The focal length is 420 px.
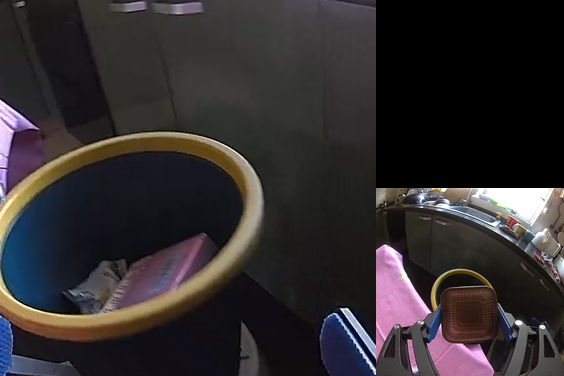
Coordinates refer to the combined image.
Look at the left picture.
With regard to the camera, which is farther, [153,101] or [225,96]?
[153,101]

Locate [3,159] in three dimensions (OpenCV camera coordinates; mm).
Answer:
(-240, -39, 504)

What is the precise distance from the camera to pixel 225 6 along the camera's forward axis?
0.579 m

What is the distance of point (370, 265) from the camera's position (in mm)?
578

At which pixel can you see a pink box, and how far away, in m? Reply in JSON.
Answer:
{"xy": [170, 268], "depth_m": 0.342}

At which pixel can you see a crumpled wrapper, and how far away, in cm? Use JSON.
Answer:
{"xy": [97, 291], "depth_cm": 42.1}

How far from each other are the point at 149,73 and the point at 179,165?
0.557 m

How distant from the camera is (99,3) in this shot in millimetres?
919

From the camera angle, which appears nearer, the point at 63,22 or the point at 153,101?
the point at 153,101

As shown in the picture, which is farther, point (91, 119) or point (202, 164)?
point (91, 119)

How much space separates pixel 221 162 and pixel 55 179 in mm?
164

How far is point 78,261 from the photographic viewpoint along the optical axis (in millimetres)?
425

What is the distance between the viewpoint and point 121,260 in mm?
444

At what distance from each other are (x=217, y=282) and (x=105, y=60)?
0.939 meters

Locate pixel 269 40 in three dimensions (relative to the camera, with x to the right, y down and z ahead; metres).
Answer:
(0.114, -0.204, 0.541)

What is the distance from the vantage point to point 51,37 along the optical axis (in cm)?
137.4

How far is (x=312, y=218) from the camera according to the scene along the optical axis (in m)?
0.655

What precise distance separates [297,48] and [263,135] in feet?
0.602

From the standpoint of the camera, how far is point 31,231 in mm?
375
